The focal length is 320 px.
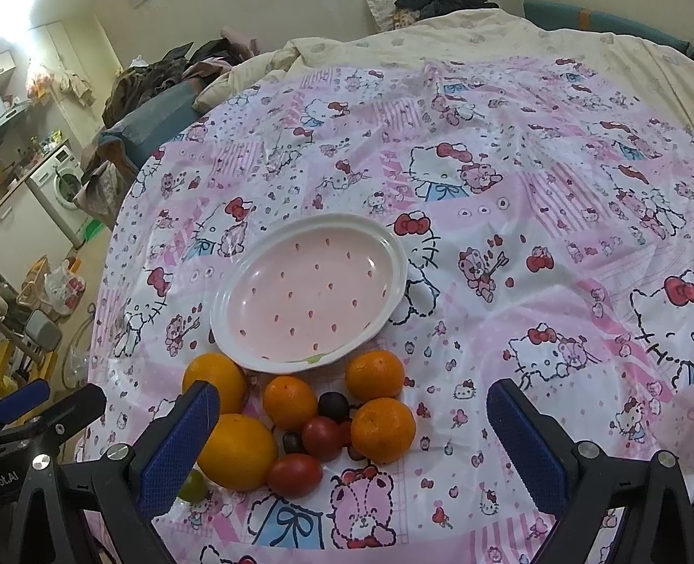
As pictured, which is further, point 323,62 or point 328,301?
point 323,62

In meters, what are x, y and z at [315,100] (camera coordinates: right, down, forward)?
(-0.072, -0.405, 0.639)

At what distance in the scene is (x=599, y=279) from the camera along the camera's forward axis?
228 millimetres

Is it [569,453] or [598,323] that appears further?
[598,323]

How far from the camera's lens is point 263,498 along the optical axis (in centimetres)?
19.3

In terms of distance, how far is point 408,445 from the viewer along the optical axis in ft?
0.617

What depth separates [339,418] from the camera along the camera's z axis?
0.740ft

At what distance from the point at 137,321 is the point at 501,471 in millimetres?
399

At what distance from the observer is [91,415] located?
117 mm

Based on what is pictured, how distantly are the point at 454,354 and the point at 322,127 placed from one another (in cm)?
47.7

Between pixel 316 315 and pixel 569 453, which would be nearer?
pixel 569 453

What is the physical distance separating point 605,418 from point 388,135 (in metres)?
0.480

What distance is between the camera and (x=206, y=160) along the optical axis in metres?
0.564

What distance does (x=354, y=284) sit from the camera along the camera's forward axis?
31.9 cm

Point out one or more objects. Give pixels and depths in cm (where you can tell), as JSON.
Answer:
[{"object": "cream quilt", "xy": [629, 51]}, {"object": "pink patterned cloth", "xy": [525, 236], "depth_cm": 28.5}]

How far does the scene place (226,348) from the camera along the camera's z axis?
27.0 cm

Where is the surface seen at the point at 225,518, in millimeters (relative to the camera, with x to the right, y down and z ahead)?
(-92, 174, 181)

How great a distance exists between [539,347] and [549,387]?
3.4cm
